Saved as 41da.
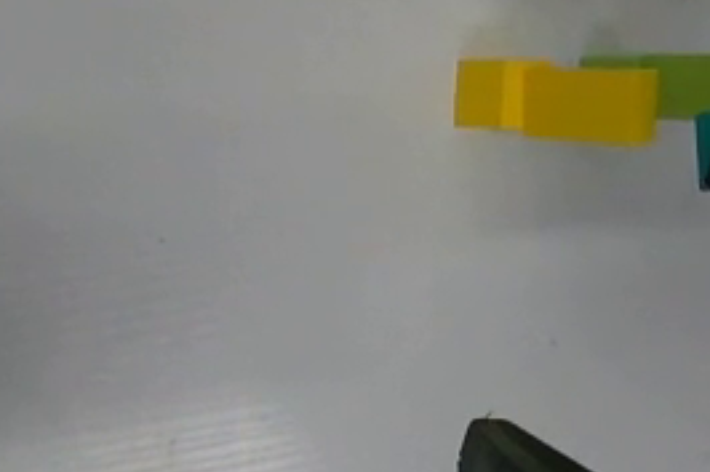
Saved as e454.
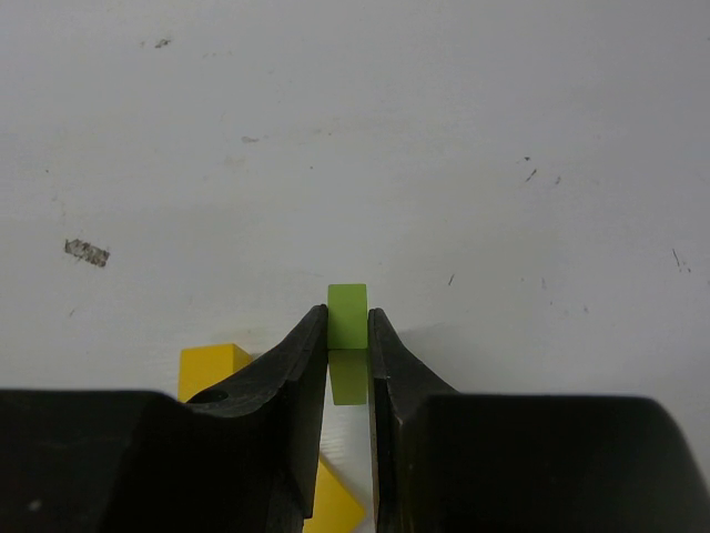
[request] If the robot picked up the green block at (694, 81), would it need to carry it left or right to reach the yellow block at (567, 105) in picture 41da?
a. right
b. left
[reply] b
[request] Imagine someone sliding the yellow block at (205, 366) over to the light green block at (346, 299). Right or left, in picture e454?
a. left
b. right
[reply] b
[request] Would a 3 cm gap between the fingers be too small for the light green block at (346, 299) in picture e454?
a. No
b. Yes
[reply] a
